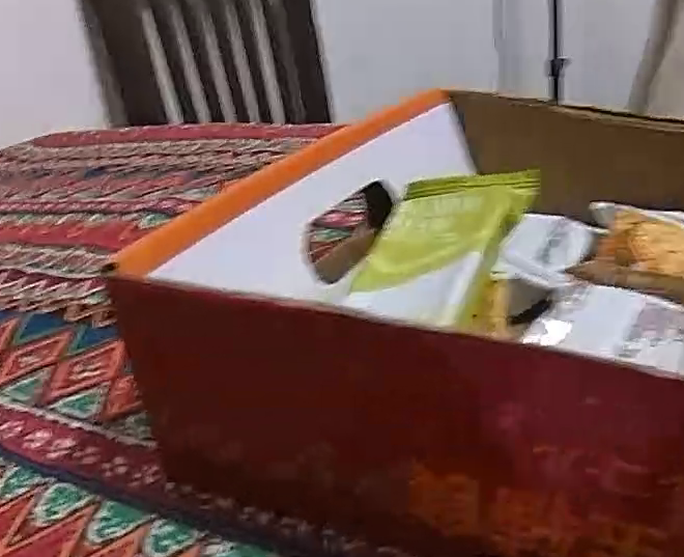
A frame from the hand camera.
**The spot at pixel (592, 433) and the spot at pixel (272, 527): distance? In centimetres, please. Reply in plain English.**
Straight line: 9.9 cm.

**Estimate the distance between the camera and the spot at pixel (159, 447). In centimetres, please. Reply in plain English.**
I'd say 22.1 cm.

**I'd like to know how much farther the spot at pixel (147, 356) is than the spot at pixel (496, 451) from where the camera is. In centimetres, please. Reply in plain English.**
4.6 cm.

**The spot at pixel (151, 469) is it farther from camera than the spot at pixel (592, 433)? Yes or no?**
yes

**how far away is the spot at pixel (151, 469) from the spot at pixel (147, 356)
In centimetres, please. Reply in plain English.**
Approximately 5.0 cm.

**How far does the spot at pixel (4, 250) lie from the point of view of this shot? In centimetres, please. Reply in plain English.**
That's 44.9 cm.

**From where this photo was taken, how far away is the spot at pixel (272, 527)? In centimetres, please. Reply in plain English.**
That's 20.2 cm.

